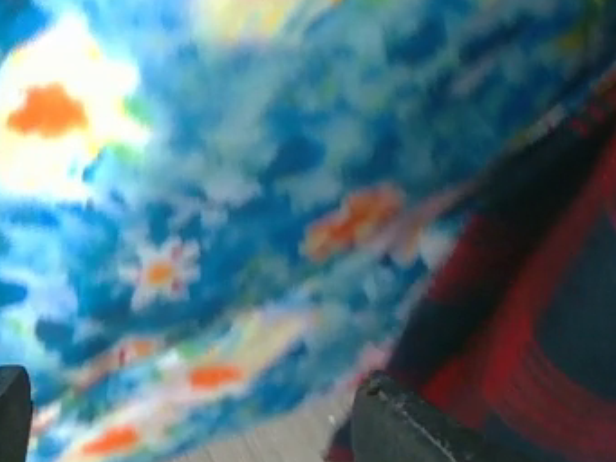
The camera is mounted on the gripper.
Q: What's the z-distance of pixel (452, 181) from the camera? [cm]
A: 19.0 cm
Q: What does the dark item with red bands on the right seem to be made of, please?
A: It seems to be made of soft woven cloth.
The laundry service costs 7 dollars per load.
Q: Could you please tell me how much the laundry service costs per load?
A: The laundry service costs 7 dollars per load.
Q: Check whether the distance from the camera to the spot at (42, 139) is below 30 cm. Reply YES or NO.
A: YES
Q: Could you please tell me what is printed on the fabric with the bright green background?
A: The large patterned fabric actually has a mostly blue background, with a flower print on it.
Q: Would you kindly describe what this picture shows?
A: A blurry close-up shows a colorful floral fabric beside a red and dark plaid cloth, with dark gripper tips at the bottom edge.
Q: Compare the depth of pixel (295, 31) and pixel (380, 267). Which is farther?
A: pixel (380, 267)
